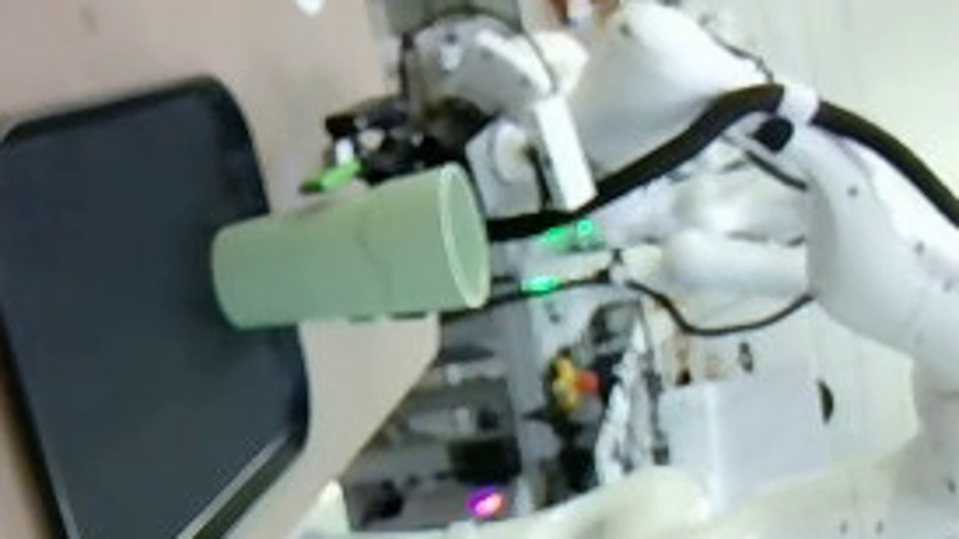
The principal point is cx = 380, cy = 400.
1. Give the position of the cup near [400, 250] in the camera frame (x right, y up, z backward), in inches.
[0.5, 3.6, -29.6]
